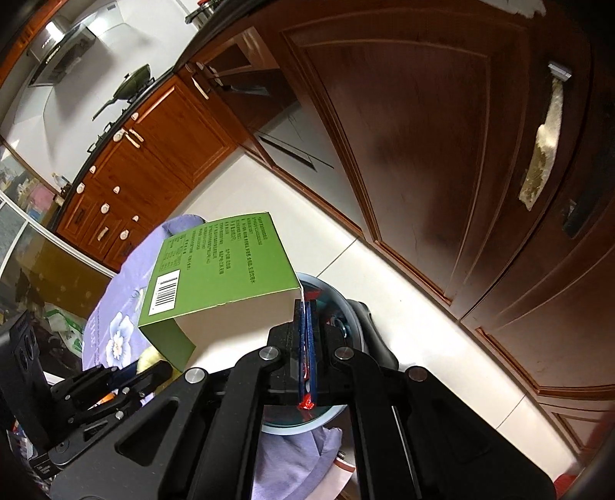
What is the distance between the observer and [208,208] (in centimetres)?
136.6

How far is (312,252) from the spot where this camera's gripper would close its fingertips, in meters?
0.77

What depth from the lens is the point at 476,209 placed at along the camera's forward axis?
0.21 meters

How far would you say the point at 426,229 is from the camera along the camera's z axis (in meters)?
0.35

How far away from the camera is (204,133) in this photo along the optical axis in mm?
1232

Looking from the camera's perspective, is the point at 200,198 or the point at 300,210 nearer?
the point at 300,210

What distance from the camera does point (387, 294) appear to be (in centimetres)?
69.8

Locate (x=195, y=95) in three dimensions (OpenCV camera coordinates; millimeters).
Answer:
(-615, -859, 1023)

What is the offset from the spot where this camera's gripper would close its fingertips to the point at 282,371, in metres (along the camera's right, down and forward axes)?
(-0.009, 0.006, -0.056)

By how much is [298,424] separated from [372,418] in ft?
0.86

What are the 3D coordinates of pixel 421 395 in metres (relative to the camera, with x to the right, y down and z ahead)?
(0.035, 0.044, 0.053)

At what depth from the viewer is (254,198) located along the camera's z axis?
3.976 feet

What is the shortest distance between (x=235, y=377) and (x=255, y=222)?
13.1cm

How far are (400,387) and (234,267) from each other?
10.9 cm

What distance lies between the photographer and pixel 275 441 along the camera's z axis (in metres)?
0.25

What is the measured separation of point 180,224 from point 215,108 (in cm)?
77.4

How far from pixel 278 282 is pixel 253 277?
0.01m

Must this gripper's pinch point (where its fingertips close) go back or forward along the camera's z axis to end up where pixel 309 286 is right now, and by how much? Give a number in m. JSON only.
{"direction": "forward", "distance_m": 0.205}

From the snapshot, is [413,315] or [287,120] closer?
[287,120]

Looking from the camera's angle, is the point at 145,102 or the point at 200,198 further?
the point at 200,198

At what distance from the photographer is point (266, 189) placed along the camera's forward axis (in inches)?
47.37

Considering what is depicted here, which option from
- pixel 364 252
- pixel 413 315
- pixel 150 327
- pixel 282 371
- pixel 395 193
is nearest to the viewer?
pixel 282 371

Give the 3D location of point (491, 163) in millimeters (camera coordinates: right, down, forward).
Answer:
(162, -73, 146)

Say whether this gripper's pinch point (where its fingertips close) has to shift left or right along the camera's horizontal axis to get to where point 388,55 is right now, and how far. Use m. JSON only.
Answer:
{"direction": "right", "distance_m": 0.071}

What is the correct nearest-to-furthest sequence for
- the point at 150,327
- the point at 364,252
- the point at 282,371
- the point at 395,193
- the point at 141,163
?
the point at 282,371, the point at 150,327, the point at 395,193, the point at 364,252, the point at 141,163

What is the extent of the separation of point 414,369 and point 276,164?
1.06 metres

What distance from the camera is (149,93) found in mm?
872
